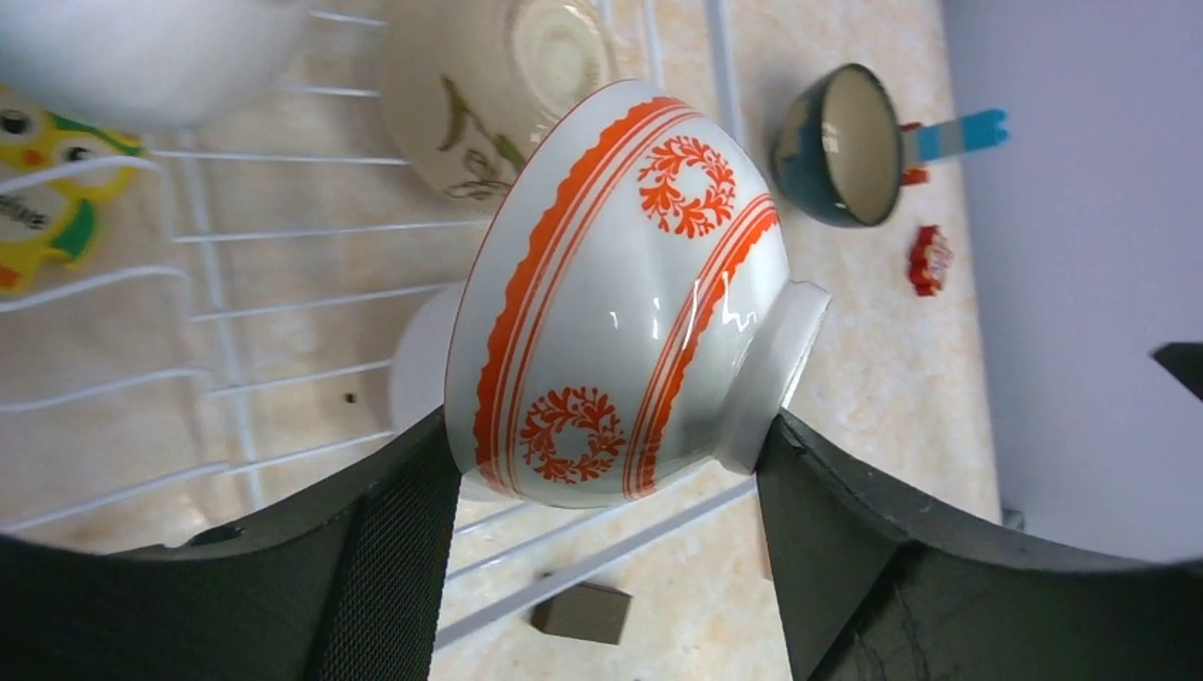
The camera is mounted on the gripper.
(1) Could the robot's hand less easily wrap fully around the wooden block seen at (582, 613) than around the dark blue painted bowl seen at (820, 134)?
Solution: No.
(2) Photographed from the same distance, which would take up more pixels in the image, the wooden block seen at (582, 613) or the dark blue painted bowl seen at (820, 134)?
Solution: The dark blue painted bowl.
